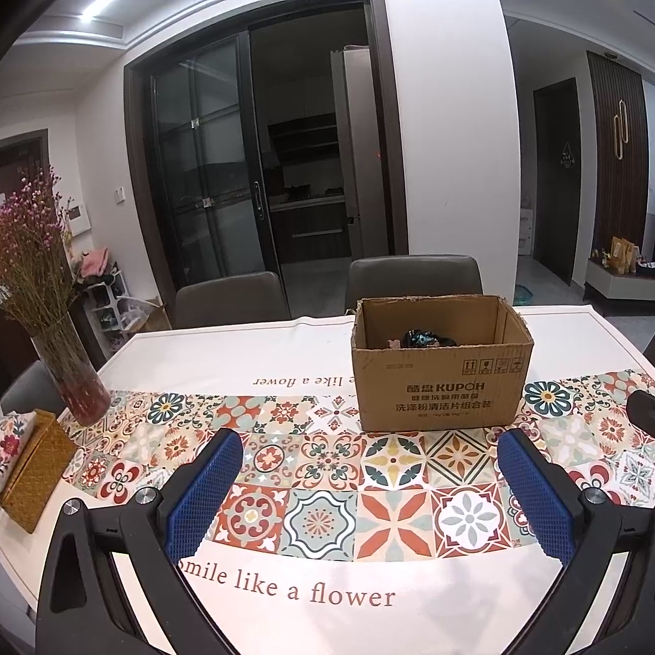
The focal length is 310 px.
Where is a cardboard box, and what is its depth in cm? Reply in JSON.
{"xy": [469, 385], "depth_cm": 38.6}
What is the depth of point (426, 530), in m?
0.310
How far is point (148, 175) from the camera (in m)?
1.324
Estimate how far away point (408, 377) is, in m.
0.386
